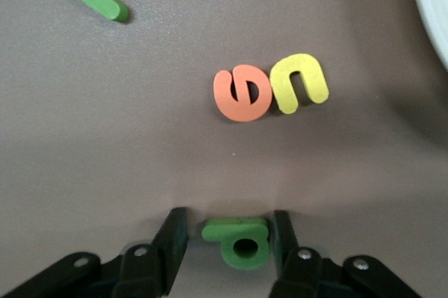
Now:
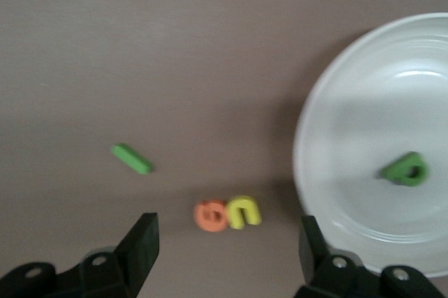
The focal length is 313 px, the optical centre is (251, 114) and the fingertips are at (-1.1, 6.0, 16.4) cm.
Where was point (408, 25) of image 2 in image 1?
out of view
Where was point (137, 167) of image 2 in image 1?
[103, 7]
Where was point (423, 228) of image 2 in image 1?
out of view
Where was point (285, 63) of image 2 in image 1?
out of view
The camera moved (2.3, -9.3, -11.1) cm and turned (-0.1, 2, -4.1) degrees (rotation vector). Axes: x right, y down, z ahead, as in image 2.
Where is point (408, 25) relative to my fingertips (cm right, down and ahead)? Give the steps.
In image 1: out of view, so can't triangulate
Depth by eye ≈ 22.4 cm
Right of the camera ≈ 11.4 cm
Down from the camera ≈ -6.5 cm
Offset = (right, down, depth) - fingertips = (11.4, -6.5, 22.4) - (-1.1, 6.0, 16.4) = (12.5, -12.5, 6.0) cm
Would closing now pinch that exact spot? no
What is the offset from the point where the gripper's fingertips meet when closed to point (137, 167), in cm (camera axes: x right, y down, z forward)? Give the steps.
In image 1: (103, 7)
Lens distortion: small
Corrected for the turn = (103, 7) rotated by (0.1, -2, 4.1) degrees = (98, -6)
Disparity in y = -6 - 167 = -173 px
Pixels from centre = -6 - 114 = -120 px
Depth = (focal length · move down - pixels from centre · move ahead) / disparity = (313 · (-9.3) - (-120) · (-11.1)) / (-173) = (-2910.9 - 1332) / (-173) = -4242.9 / (-173) = 24.5 cm
Right of the camera = (x - centre x) · depth / focal length = (137 - 251) · 24.5 / 313 = -8.9 cm
Down from the camera = (y - centre y) · depth / focal length = (167 - 114) · 24.5 / 313 = 4.1 cm
Offset = (right, down, depth) - fingertips = (-8.9, 4.1, 24.5) - (-1.1, 6.0, 16.4) = (-7.8, -1.9, 8.1) cm
Would closing now pinch that exact spot? no
